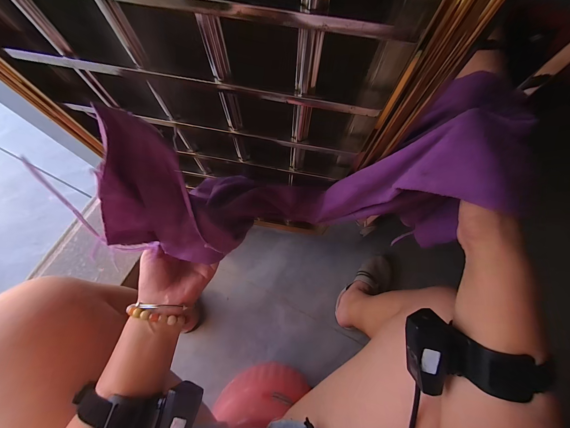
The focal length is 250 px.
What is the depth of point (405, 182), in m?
0.213
